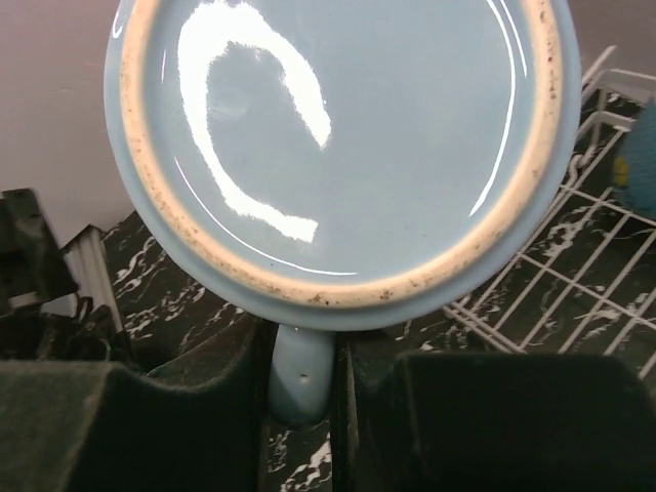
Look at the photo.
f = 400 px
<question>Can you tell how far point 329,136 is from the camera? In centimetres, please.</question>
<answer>That's 10 centimetres.</answer>
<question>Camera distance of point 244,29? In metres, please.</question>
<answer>Somewhere near 0.10 metres.</answer>
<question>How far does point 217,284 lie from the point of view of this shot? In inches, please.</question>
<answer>Roughly 4 inches from the viewpoint.</answer>
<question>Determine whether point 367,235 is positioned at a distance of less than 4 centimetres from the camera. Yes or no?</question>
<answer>No.</answer>
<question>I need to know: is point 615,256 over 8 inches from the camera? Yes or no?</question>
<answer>Yes.</answer>
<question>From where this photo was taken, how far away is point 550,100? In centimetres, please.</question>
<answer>Depth: 8 centimetres.</answer>
